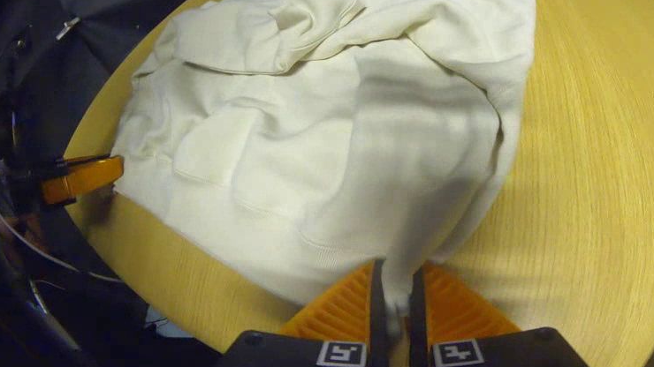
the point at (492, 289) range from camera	125 mm
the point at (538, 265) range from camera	119 mm
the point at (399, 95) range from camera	179 mm
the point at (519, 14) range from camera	177 mm
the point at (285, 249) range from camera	169 mm
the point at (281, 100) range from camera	231 mm
